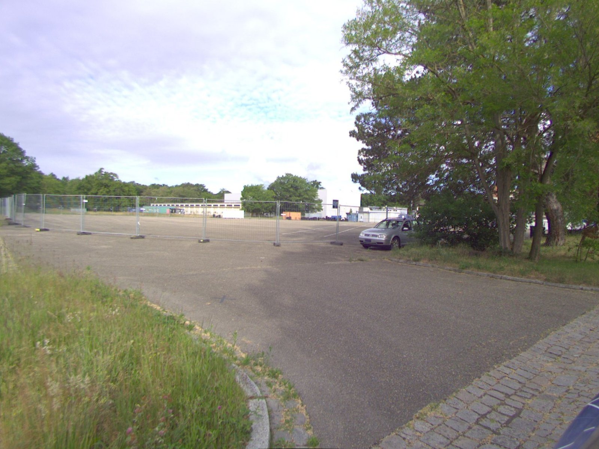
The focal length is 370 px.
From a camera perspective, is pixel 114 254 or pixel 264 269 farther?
pixel 114 254

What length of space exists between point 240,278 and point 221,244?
840cm

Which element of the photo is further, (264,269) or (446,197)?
(446,197)

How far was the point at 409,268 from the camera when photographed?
437 inches

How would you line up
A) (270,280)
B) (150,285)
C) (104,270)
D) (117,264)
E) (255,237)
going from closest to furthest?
1. (150,285)
2. (270,280)
3. (104,270)
4. (117,264)
5. (255,237)

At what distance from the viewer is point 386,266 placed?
36.6 ft

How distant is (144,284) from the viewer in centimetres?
739

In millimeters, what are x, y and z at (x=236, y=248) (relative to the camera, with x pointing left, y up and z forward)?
(2504, -931, 14923)

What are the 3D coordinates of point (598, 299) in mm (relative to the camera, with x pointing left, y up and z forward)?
(-6236, -1499, 7734)

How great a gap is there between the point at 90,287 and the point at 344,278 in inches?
201

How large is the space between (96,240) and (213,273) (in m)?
10.1

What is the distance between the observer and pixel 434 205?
44.6ft

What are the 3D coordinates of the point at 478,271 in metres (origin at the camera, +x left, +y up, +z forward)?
(-5.15, -1.30, 10.69)

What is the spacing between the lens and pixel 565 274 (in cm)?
968

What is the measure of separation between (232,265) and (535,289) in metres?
7.44

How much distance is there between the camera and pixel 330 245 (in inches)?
695

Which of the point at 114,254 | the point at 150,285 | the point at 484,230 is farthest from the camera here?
the point at 484,230

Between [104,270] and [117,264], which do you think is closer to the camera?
[104,270]

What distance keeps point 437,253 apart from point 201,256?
308 inches

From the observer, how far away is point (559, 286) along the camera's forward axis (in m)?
9.23

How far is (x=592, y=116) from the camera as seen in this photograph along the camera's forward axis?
881cm

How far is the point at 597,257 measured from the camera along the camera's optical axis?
12817mm

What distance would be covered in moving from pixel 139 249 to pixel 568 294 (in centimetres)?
1270
